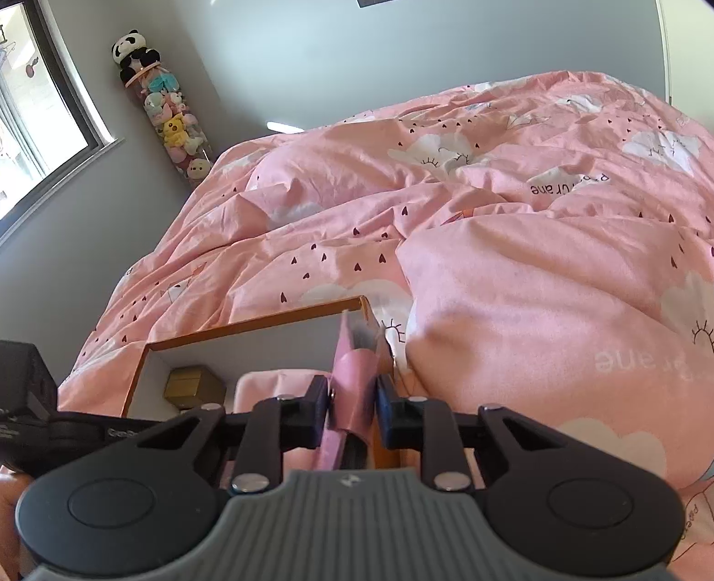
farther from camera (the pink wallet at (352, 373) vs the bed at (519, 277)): bed
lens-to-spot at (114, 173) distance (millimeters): 1475
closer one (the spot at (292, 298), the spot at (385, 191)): spot at (292, 298)
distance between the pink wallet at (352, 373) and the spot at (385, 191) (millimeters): 541
